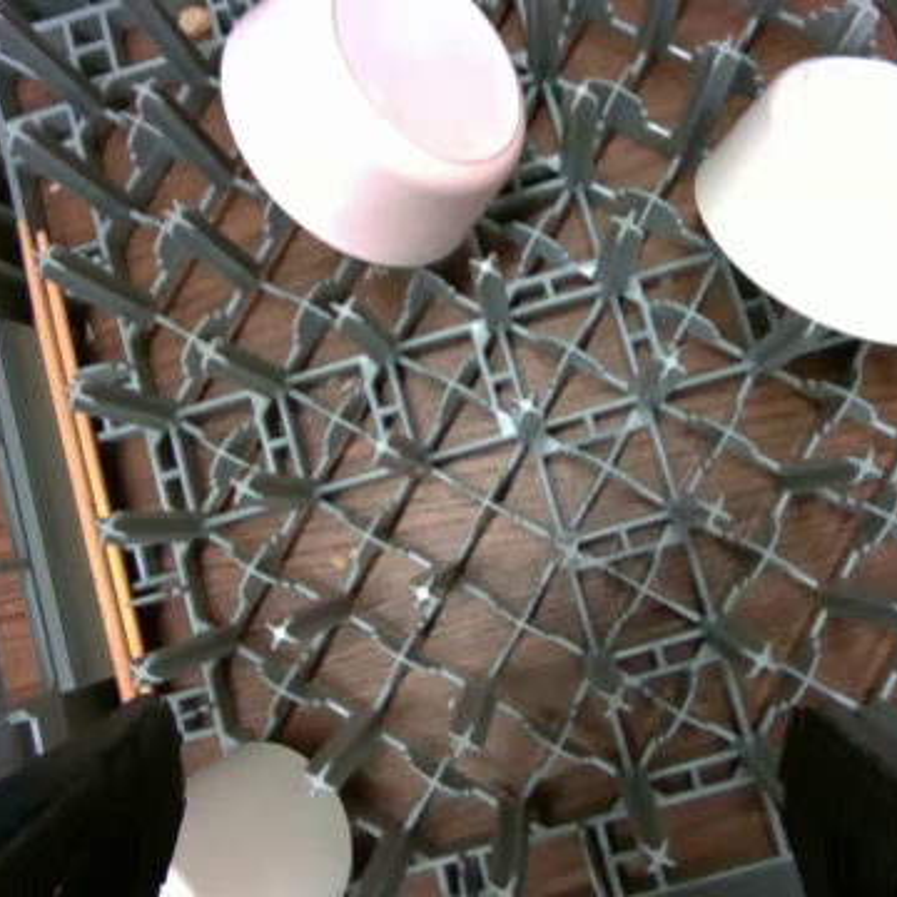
[request] Does a push to the right in the image carry the cup at pixel (x=868, y=183) away from or toward the wooden chopstick at pixel (x=98, y=564)?
[reply] away from
[request] Turn the photo upside down with a half-turn. Is the wooden chopstick at pixel (x=98, y=564) then to the left or right of the cup at pixel (x=868, y=183)?
[reply] right
